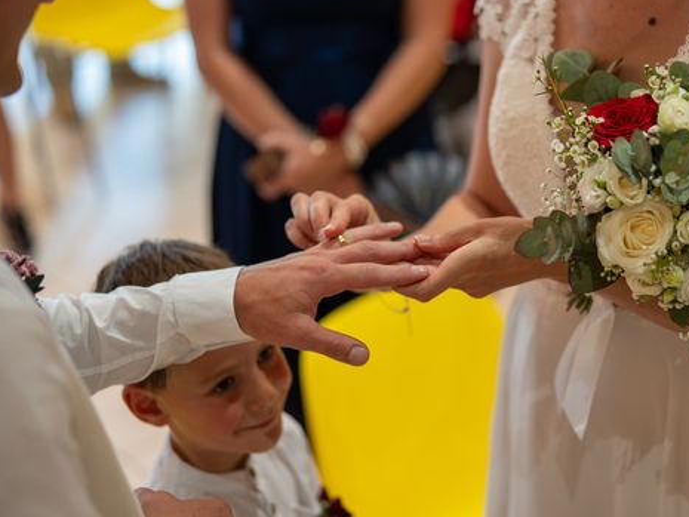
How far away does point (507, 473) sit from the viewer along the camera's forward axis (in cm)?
164

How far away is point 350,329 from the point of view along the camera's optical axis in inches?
72.3

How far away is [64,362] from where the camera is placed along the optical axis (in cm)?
86

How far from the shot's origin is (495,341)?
1.98 meters

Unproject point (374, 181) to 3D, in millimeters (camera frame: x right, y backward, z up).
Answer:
(74, -2615, 193)

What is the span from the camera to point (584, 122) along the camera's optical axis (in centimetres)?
116

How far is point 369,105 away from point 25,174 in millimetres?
3135

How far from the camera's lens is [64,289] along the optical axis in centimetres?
351

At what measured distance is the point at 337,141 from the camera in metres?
2.52

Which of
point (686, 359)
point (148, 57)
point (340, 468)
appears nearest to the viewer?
point (686, 359)

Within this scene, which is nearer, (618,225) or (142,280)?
(618,225)

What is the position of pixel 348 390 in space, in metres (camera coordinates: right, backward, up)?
(0.01, -1.86, -0.23)

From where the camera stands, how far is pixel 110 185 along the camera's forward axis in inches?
200

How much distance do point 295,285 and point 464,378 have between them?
790mm

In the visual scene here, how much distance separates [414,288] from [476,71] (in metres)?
3.08

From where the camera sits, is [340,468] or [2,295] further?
[340,468]

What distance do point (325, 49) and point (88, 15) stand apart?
186 cm

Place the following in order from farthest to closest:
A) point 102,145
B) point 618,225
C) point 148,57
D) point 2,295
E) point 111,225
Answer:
1. point 148,57
2. point 102,145
3. point 111,225
4. point 618,225
5. point 2,295

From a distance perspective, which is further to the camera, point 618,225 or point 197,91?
point 197,91

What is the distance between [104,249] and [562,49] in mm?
3114

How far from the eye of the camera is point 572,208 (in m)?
1.19

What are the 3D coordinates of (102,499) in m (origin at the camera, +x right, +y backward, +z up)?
(-0.21, -0.92, -0.21)

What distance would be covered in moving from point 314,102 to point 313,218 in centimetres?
124
